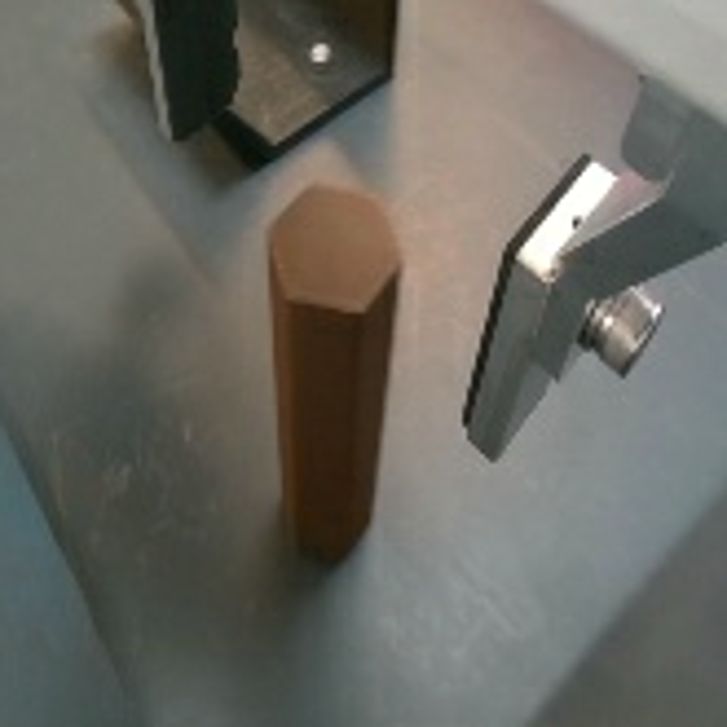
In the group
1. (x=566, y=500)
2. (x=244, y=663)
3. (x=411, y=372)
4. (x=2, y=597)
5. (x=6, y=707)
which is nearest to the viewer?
(x=6, y=707)

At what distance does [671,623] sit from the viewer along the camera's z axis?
0.21 meters

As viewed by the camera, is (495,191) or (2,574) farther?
(495,191)

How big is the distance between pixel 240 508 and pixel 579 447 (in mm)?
125

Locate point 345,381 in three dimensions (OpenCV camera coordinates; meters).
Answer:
(-0.005, 0.003, 0.169)

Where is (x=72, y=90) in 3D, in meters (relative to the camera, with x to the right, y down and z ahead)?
(-0.149, -0.106, 0.341)

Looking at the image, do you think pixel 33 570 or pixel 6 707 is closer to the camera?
pixel 6 707

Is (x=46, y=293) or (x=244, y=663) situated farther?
(x=46, y=293)

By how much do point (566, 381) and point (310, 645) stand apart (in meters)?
0.13

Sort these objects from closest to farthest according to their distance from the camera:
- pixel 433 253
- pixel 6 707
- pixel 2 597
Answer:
pixel 6 707, pixel 2 597, pixel 433 253

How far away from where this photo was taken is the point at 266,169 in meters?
0.32

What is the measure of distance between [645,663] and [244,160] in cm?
22.7

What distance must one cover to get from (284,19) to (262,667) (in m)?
0.26

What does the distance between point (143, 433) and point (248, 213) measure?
94 mm

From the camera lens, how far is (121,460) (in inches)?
9.74

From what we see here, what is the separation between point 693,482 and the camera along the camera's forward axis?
25.7cm

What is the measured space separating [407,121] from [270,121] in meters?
0.07

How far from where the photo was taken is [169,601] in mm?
225

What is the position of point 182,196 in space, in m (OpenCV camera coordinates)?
(-0.083, -0.058, 0.310)

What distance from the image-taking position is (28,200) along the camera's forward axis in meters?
0.30

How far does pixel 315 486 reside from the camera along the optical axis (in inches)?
8.01

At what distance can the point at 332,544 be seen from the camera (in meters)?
0.23

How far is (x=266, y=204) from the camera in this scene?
0.31 meters
